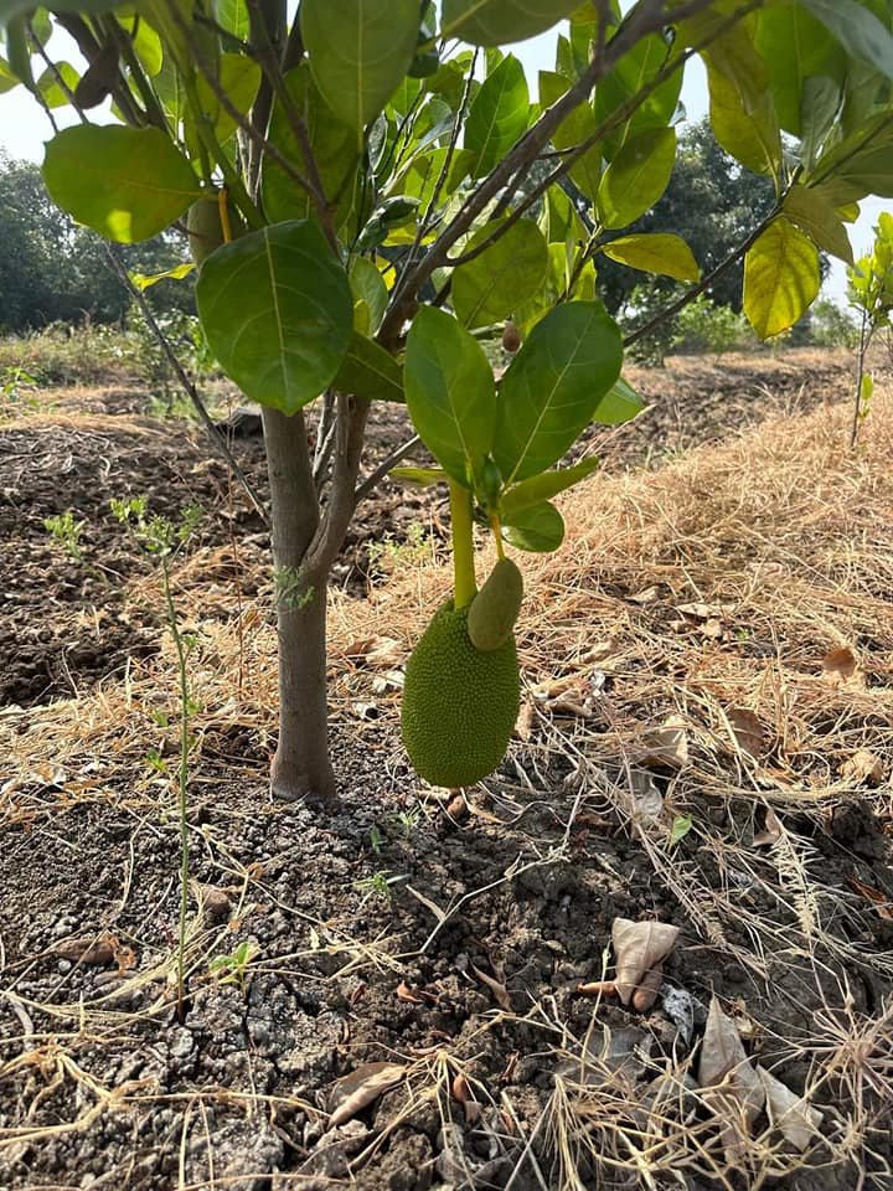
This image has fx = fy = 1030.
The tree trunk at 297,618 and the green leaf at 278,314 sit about 55 cm from each other.
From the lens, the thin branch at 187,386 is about 122 cm away.
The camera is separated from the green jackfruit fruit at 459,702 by 95 cm.
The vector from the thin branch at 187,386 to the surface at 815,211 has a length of 71 cm.
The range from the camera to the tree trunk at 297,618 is 126 cm.
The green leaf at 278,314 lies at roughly 76 cm from the camera.
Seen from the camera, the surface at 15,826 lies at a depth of 133 cm.
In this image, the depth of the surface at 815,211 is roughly 92 cm.
